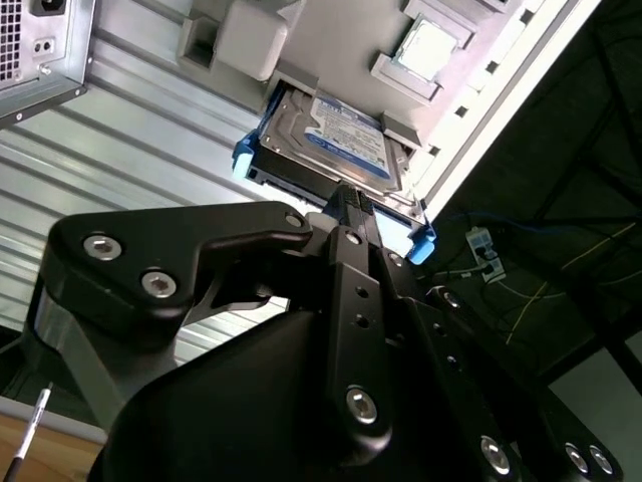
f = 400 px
[request] From this vantage point, how far off is the disk @ (346,136)?
[reply] 0.27 m
[request] From this vantage point, how far off is the small square chip @ (426,51)?
[reply] 0.30 m
[request] Estimate the camera's range to the spot at (389,189).
[reply] 0.23 m
[request] Depth to the spot at (552,211), please.
[reply] 1.26 m
